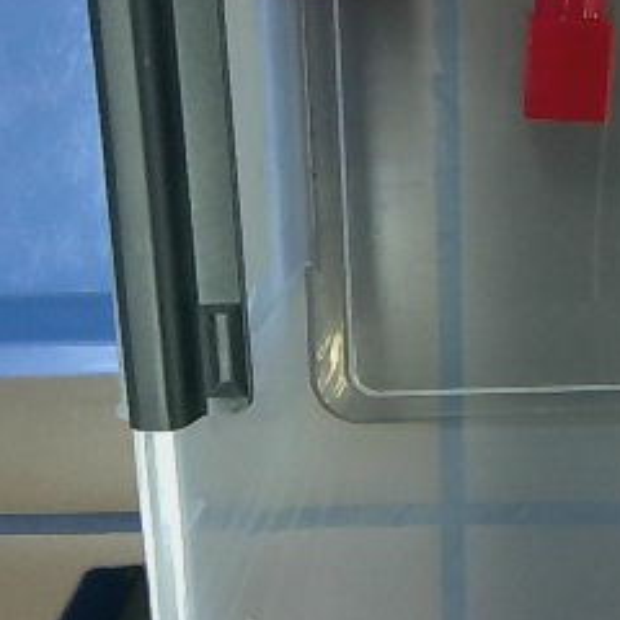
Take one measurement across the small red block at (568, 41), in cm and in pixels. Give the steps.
True size ≈ 3.1 cm
Edge pixels: (528, 40), (614, 44)
Apparent size = √((614 - 528)² + (44 - 40)²) = 86 px
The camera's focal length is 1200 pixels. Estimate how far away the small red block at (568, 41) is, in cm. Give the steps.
Depth = focal length · true size / apparent size = 1200 · 3.1 / 86 = 43.3 cm
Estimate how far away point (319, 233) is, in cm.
48.6
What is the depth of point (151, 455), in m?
0.316
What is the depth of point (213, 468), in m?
0.335
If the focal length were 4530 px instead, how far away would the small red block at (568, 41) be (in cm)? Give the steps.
Depth = focal length · true size / apparent size = 4530 · 3.1 / 86 = 163.3 cm
